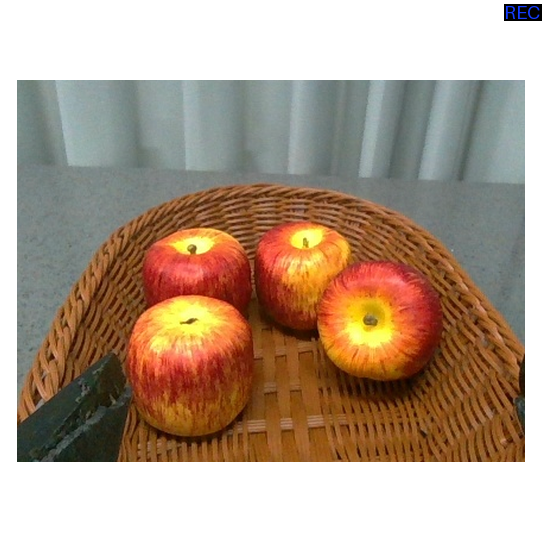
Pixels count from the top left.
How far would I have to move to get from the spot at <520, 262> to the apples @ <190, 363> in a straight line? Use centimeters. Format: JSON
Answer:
{"result_cm": 37.1}
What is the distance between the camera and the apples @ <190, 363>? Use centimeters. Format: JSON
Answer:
{"result_cm": 22.7}
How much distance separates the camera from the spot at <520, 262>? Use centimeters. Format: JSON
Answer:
{"result_cm": 46.2}
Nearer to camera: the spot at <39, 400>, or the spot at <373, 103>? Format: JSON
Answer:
{"result": "spot at <39, 400>"}
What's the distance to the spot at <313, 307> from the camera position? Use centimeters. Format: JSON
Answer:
{"result_cm": 31.1}
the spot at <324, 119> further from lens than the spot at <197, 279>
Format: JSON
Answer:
{"result": true}
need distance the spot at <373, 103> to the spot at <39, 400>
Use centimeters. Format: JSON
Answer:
{"result_cm": 54.6}
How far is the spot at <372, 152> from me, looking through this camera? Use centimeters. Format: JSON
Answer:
{"result_cm": 64.6}
